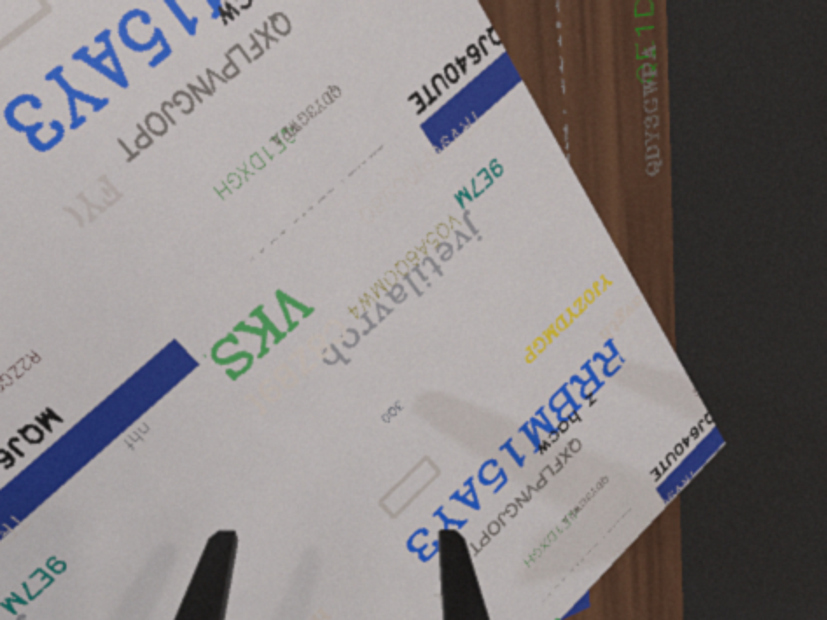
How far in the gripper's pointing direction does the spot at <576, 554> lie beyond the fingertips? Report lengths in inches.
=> Approximately 2.0 inches
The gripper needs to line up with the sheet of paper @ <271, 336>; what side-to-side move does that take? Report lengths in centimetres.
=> Left 1.9 centimetres
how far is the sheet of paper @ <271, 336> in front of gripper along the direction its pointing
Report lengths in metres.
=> Approximately 0.056 metres
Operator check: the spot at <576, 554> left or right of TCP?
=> Right
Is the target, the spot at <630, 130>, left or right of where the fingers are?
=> Right
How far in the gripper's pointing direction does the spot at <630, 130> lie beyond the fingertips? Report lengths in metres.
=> Approximately 0.118 metres
